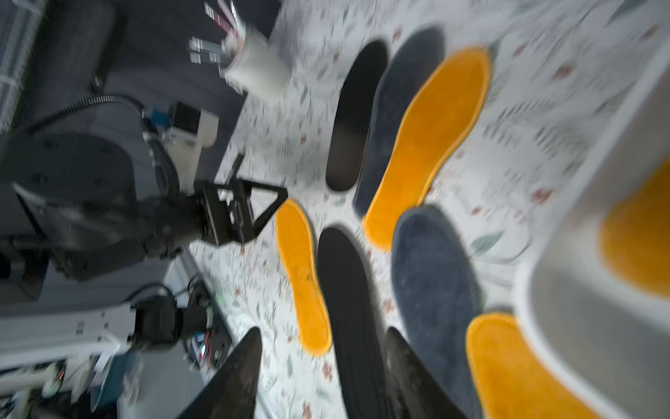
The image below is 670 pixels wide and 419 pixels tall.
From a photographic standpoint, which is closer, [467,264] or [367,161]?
[467,264]

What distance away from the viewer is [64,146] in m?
0.17

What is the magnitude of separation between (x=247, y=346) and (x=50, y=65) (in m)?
0.66

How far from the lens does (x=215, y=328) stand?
48.5 centimetres

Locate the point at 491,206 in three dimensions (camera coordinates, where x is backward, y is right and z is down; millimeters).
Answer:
(-232, 166, 1)

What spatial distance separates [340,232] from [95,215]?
0.832ft

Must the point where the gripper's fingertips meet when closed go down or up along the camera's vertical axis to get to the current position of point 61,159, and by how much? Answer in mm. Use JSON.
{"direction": "up", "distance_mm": 80}

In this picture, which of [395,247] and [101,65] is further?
[101,65]

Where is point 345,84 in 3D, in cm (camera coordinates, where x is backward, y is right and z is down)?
(-38.9, 3.5, -18.6)

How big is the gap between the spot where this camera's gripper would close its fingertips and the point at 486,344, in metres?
0.19

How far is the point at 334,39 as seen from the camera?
440 millimetres

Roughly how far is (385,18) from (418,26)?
0.07 meters

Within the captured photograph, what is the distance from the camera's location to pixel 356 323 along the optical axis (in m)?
0.30

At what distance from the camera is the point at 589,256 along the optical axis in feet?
0.60

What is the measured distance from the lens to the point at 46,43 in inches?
16.50

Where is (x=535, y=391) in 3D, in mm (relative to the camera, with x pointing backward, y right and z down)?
(-182, 164, 135)

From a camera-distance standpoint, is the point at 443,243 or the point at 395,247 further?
the point at 395,247

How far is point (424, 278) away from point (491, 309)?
61mm

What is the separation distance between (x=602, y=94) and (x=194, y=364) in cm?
71.5

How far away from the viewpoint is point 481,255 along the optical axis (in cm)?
22.9

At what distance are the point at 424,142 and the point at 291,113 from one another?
11.58 inches

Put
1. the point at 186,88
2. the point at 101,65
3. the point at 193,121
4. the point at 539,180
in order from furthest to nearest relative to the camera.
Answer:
the point at 186,88 > the point at 101,65 > the point at 193,121 > the point at 539,180

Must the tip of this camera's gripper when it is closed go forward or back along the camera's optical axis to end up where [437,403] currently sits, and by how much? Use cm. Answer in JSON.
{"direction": "back", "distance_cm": 3.6}

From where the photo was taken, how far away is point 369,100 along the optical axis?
1.140 feet

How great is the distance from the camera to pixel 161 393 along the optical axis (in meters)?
0.59

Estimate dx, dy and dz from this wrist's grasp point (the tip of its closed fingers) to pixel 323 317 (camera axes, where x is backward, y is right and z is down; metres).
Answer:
(-0.233, -0.002, 0.095)

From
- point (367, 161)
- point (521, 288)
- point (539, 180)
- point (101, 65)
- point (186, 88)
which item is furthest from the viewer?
point (186, 88)
